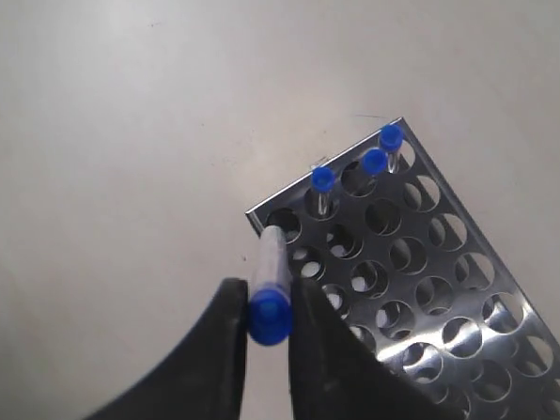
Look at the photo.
(1) Using depth, how far is the point at (139, 274) from the point at (539, 383)?
Solution: ~266 millimeters
(2) depth from camera for the point at (44, 203)
Solution: About 361 millimeters from the camera.
(3) From the point at (16, 334), how far is the point at (214, 265)?
Solution: My estimate is 157 millimeters.
